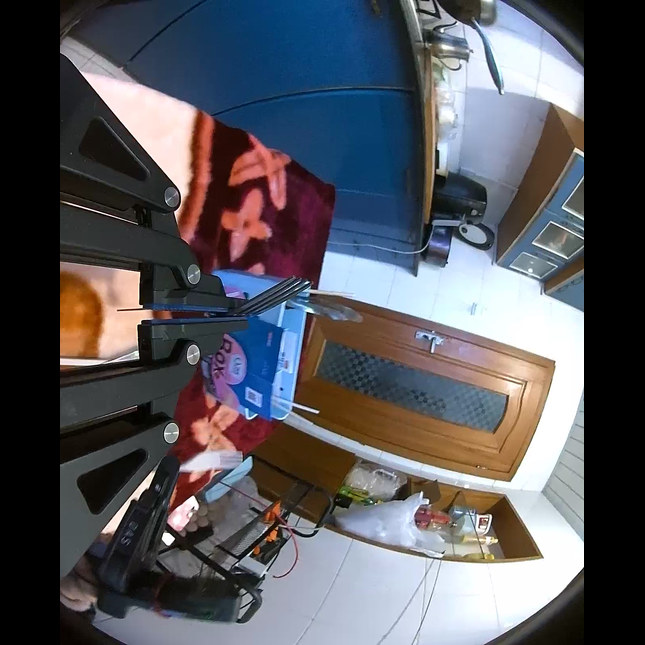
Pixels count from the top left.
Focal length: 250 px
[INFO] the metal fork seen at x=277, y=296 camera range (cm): 11.5
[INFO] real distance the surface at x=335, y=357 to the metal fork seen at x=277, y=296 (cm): 150.3
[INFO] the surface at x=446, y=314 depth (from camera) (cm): 136.7
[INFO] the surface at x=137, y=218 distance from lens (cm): 6.0
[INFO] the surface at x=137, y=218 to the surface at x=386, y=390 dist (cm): 154.8
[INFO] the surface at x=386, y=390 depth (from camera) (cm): 143.2
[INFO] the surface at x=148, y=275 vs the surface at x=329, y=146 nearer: surface at x=148, y=275
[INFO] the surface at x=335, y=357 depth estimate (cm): 158.1
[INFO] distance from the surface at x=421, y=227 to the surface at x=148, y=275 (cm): 102.3
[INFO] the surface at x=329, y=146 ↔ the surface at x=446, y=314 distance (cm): 118.8
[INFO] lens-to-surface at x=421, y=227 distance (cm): 88.4
